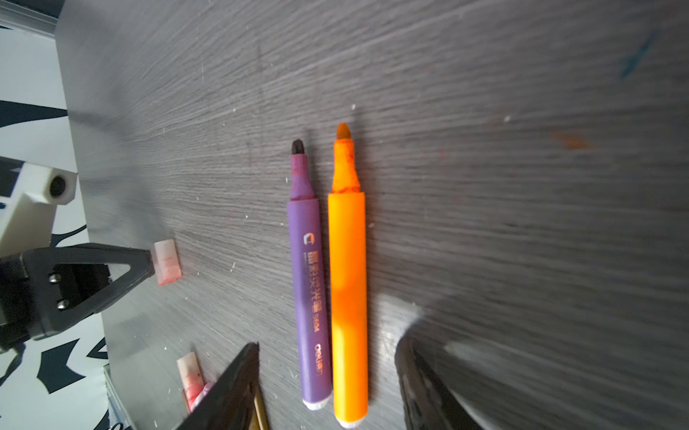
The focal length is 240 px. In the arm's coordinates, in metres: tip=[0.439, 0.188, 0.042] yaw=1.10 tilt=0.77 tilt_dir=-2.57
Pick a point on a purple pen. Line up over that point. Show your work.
Purple pen: at (309, 283)
Going straight down, the gripper lands at: (342, 341)
Error right in the image ≈ -0.018 m
Error up in the image ≈ 0.019 m
Image right, in the arm's axes = (cos(yaw), sin(yaw)) = (cos(1.10), sin(1.10)) = (0.454, 0.891)
Image up, in the arm's axes = (-sin(yaw), cos(yaw)) = (-0.891, 0.454)
Move = error right * image right + error up * image up = -0.018 * (0.454, 0.891) + 0.019 * (-0.891, 0.454) = (-0.025, -0.007) m
Goal = tip + move = (0.439, 0.188) + (-0.025, -0.007) = (0.414, 0.181) m
Length of the move = sqrt((-0.025)^2 + (-0.007)^2) = 0.026 m
Lined up before moving (within 0.02 m)? 0.026 >= 0.02, so no
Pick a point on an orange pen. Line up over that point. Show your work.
Orange pen: at (348, 283)
Going straight down, the gripper lands at: (342, 341)
Error right in the image ≈ 0.003 m
Error up in the image ≈ 0.024 m
Image right, in the arm's axes = (cos(yaw), sin(yaw)) = (cos(1.10), sin(1.10)) = (0.454, 0.891)
Image up, in the arm's axes = (-sin(yaw), cos(yaw)) = (-0.891, 0.454)
Move = error right * image right + error up * image up = 0.003 * (0.454, 0.891) + 0.024 * (-0.891, 0.454) = (-0.020, 0.014) m
Goal = tip + move = (0.439, 0.188) + (-0.020, 0.014) = (0.419, 0.202) m
Length of the move = sqrt((-0.020)^2 + 0.014^2) = 0.024 m
Lined up before moving (within 0.02 m)? 0.024 >= 0.02, so no
